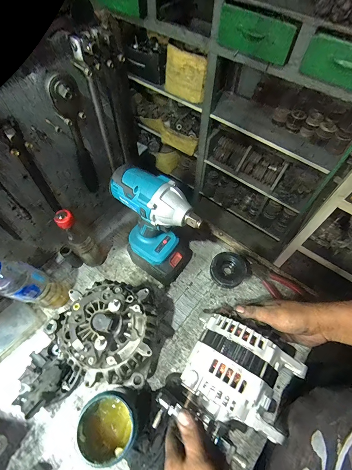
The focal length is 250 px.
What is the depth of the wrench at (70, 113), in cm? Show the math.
Edge pixels: (54, 74), (99, 188)
Actual size across the view ≈ 22.6 cm
Size in the image = √((99 − 54)² + (188 − 74)²) = 123 px
Distance from the camera = focal length × actual size / size in the image = 250 × 22.6 / 123 = 45.9 cm
